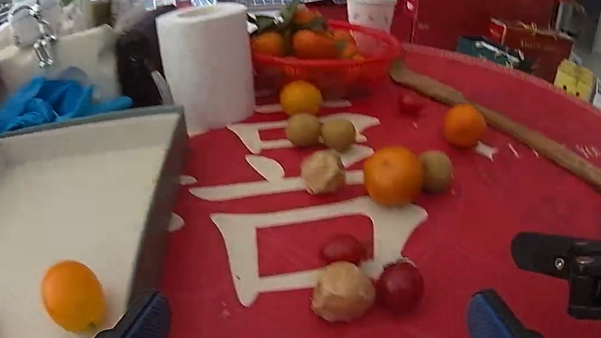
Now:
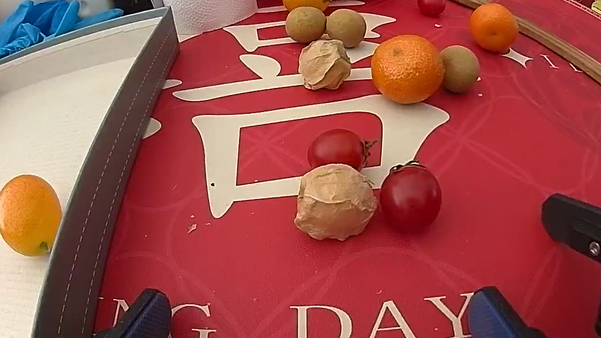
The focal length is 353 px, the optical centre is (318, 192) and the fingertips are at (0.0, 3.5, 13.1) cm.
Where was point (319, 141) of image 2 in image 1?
[327, 244]
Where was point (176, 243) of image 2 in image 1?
[212, 325]
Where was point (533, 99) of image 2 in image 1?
[498, 190]
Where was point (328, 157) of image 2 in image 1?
[335, 257]
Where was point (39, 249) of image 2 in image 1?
[87, 327]
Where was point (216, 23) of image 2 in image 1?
[221, 121]
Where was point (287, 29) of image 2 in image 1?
[287, 133]
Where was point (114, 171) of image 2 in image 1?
[152, 263]
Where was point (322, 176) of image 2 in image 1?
[335, 275]
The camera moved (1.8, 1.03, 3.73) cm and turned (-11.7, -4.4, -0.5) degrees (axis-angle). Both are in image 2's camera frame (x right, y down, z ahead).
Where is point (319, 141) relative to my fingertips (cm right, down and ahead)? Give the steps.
Match in image 1: (327, 244)
Lens distortion: small
Corrected for the turn = (327, 244) rotated by (11.7, 4.4, 0.5) degrees = (354, 172)
Parallax in x = 354 - 319 = 35 px
Pixels from centre = 354 - 318 = 36 px
Depth = (focal length × move right - pixels from centre × move ahead) / parallax = (353 × 1.8 - 36 × 3.73) / 35 = (635.4 - 134.28) / 35 = 501.12 / 35 = 14.3 cm
Right of the camera = (x - centre x) × depth / focal length = (319 - 318) × 14.3 / 353 = 0.0 cm
Down from the camera = (y - centre y) × depth / focal length = (141 - 192) × 14.3 / 353 = -2.1 cm
Offset = (right, down, depth) - fingertips = (0.0, -2.1, 14.3) - (0.0, 3.5, 13.1) = (0.0, -5.6, 1.2) cm
Between the fingers? no
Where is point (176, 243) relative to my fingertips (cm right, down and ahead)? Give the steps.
Match in image 1: (212, 325)
Lens distortion: large, but it mostly cancels out here
Corrected for the turn = (212, 325) rotated by (11.7, 4.4, 0.5) degrees = (245, 245)
Parallax in x = 245 - 176 = 69 px
Pixels from centre = 245 - 318 = -73 px
Depth = (focal length × move right - pixels from centre × move ahead) / parallax = (353 × 1.8 - (-73) × 3.73) / 69 = (635.4 - (-272.29)) / 69 = 907.69 / 69 = 13.2 cm
Right of the camera ≈ -5.6 cm
Down from the camera ≈ 2.0 cm
Offset = (right, down, depth) - fingertips = (-5.6, 2.0, 13.2) - (0.0, 3.5, 13.1) = (-5.6, -1.5, 0.1) cm
Between the fingers? no
